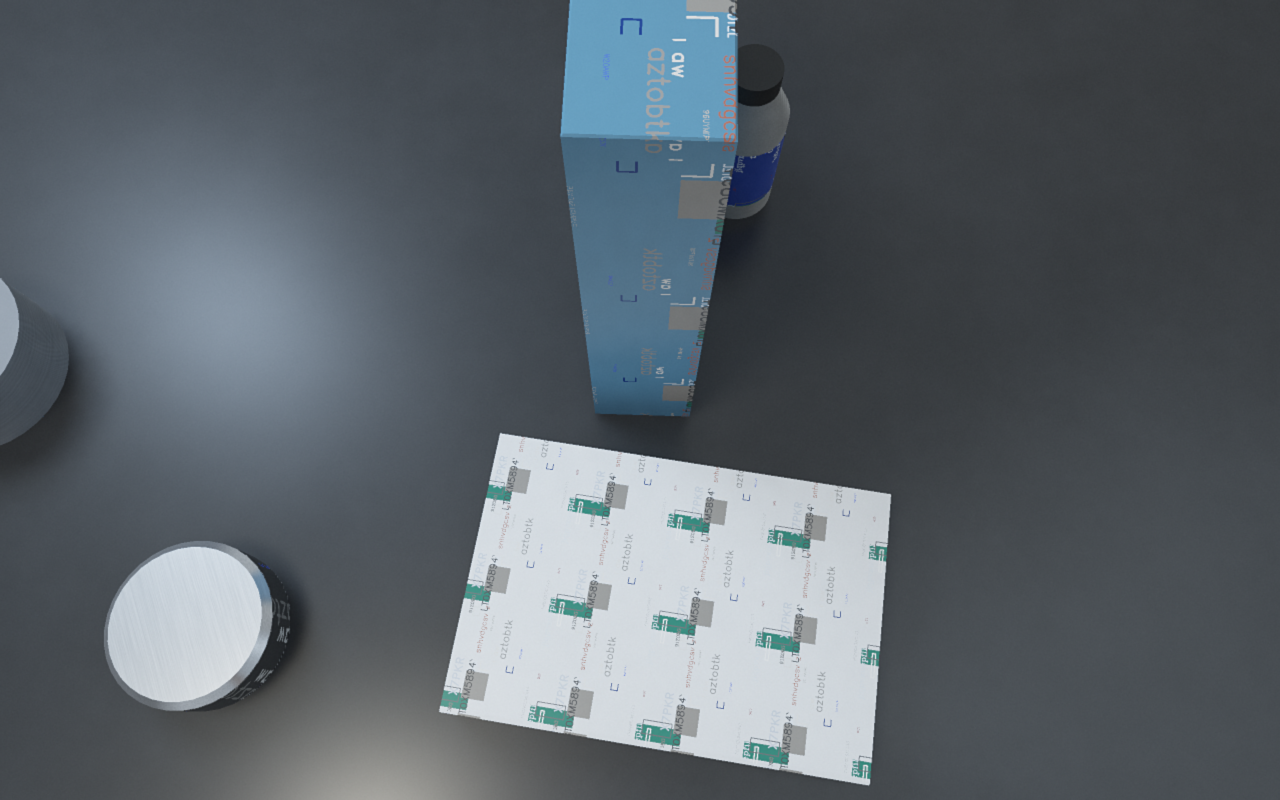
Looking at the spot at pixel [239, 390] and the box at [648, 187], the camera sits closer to the box at [648, 187].
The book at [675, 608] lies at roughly 47.6 centimeters from the camera.
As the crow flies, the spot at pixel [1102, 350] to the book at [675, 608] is 30.7 centimeters.
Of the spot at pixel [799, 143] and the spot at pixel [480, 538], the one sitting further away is the spot at pixel [799, 143].
